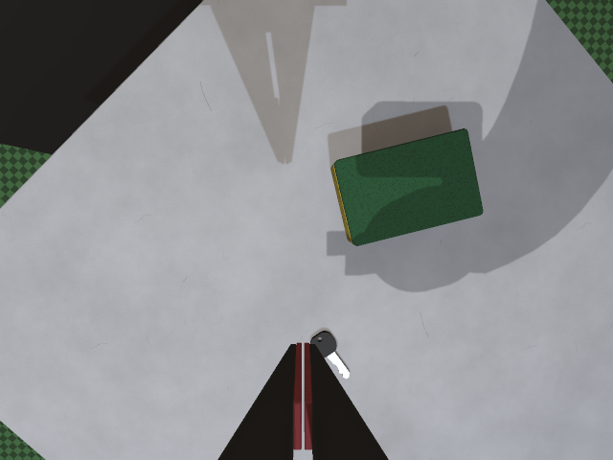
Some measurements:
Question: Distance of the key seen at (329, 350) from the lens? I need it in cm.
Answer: 23.4cm

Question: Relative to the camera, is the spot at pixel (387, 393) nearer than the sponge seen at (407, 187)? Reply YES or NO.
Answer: NO

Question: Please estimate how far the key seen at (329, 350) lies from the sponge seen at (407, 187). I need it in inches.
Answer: 5.7in

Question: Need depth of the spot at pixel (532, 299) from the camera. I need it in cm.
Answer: 23.8cm

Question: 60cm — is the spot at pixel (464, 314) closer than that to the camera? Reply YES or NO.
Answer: YES

